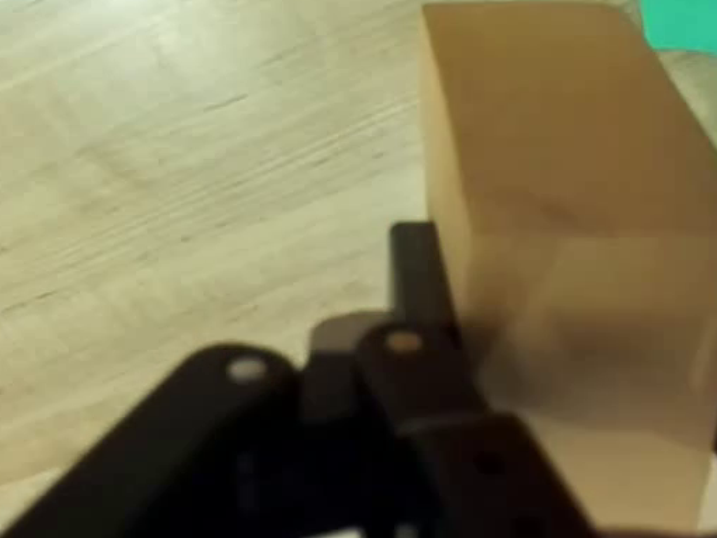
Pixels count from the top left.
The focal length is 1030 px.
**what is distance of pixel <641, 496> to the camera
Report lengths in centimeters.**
14.3 centimeters

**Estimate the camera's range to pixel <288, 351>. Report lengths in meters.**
0.421 meters

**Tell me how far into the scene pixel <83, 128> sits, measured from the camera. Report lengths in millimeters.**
373 millimeters

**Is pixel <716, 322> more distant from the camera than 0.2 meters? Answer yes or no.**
No

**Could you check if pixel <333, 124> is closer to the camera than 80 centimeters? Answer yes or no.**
Yes

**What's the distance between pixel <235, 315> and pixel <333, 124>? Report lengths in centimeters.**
9.8 centimeters

